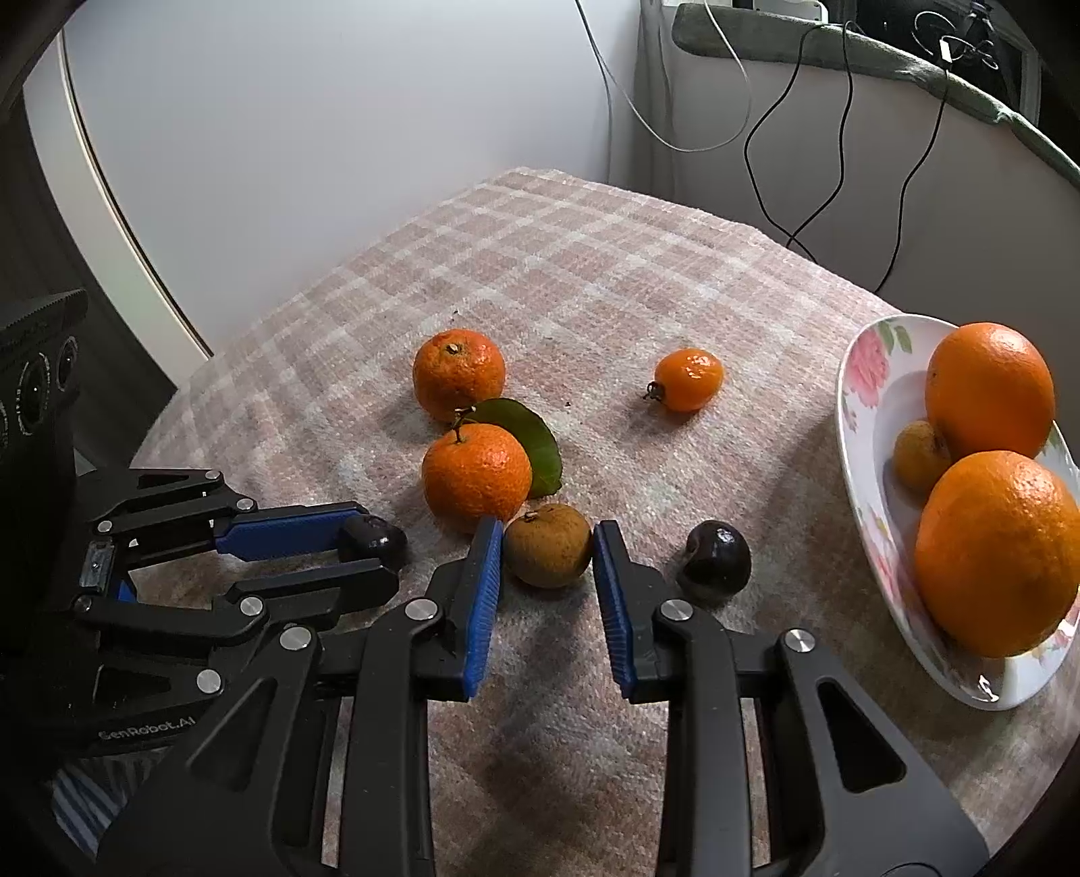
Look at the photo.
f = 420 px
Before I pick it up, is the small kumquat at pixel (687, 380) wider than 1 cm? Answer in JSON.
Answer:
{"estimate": true}
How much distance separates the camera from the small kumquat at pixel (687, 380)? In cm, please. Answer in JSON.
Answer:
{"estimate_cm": 15}
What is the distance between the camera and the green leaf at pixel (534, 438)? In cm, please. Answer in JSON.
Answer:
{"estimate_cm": 15}
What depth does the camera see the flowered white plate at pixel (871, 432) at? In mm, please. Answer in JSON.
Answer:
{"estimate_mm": 120}
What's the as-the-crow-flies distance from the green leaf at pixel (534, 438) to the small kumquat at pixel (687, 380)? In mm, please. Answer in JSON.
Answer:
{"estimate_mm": 61}
